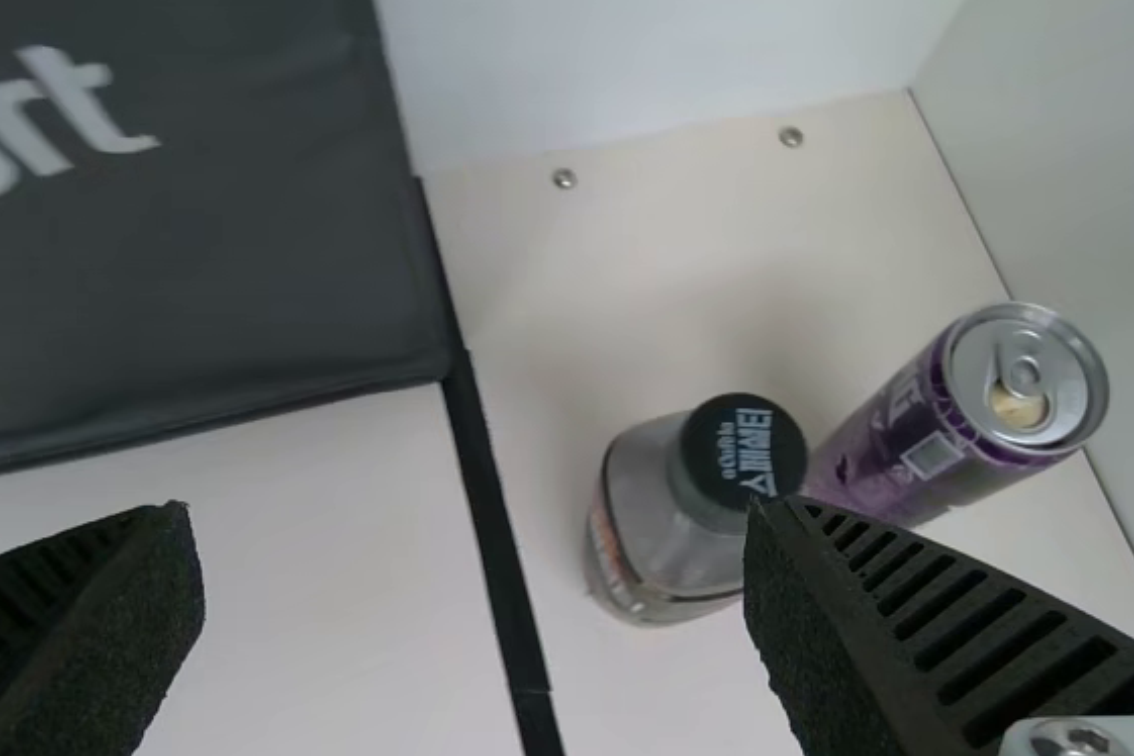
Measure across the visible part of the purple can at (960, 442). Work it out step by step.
Actual size ≈ 5.4 cm
Opposite edges: (917, 356), (986, 494)
Apparent size = √((986 − 917)² + (494 − 356)²) = 154 px
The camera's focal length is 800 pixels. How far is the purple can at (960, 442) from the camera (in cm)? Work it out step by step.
Depth = focal length × actual size ÷ apparent size = 800 × 5.4 ÷ 154 = 28.1 cm
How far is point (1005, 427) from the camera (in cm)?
25.3
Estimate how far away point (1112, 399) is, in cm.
40.0
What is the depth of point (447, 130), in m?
0.436
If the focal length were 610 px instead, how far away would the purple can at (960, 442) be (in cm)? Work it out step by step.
Depth = focal length × actual size ÷ apparent size = 610 × 5.4 ÷ 154 = 21.4 cm
